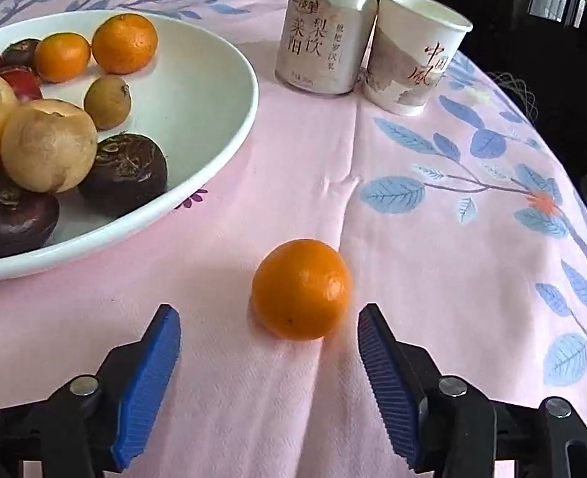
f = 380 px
Please report how much more distance separates the camera from the point at [68, 195] than from the point at [528, 395]. In mm, please. A rough figure will do. Answer: about 21 millimeters
is the point at [37, 346] further away than 260 millimeters from cam
Write 1 for yes and 0 for no. Answer: 0
As seen in the photo, which lies farther from the camera: the point at [525, 430] or the point at [305, 474]? Answer: the point at [305, 474]
